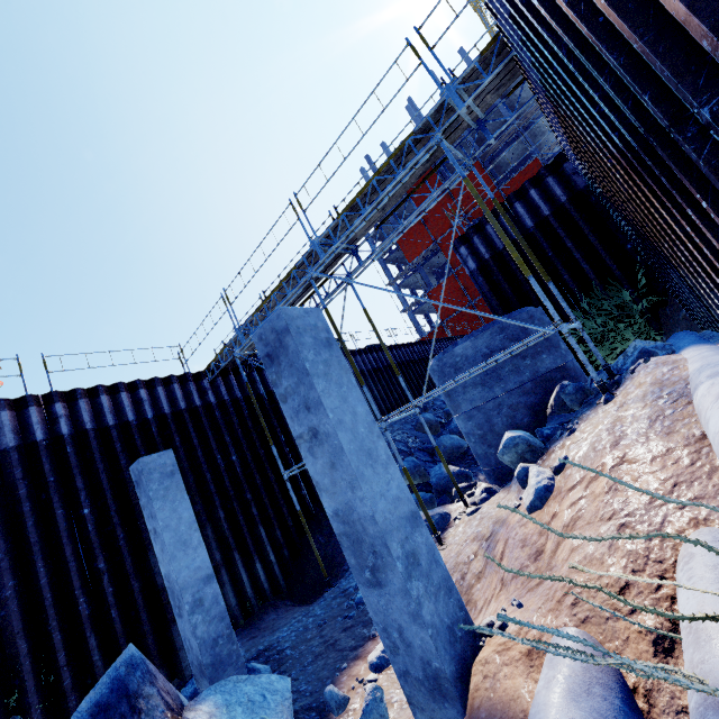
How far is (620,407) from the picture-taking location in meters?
4.52

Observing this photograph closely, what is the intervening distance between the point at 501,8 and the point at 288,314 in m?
4.36

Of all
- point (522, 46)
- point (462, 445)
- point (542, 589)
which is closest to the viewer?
point (542, 589)

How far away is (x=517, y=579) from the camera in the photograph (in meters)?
3.96

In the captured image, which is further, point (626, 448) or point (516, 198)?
point (516, 198)

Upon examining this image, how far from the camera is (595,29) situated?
2.11 m

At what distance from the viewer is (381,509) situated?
334 centimetres

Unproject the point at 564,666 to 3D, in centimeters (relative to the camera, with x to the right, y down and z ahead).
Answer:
(131, 196, 229)

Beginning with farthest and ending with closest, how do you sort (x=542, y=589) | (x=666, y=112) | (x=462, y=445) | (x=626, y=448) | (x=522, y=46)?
(x=462, y=445), (x=522, y=46), (x=626, y=448), (x=542, y=589), (x=666, y=112)

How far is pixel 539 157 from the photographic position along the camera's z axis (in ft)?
108

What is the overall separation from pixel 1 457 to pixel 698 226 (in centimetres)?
1266

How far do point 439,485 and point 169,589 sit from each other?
23.7 feet

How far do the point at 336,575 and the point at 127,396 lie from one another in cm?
807

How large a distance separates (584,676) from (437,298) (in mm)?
40117

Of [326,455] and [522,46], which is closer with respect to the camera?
[326,455]

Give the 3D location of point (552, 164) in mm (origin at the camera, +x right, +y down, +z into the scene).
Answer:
(5523, -5587, 10305)

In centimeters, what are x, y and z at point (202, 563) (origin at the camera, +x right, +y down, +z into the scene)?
(-286, 372, 655)

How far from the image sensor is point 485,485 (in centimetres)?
901

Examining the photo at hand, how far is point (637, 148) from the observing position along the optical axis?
9.44ft

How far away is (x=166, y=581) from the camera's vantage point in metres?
6.47

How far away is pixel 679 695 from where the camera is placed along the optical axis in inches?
76.8

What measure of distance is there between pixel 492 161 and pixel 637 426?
1635 inches

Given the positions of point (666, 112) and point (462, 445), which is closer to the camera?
point (666, 112)
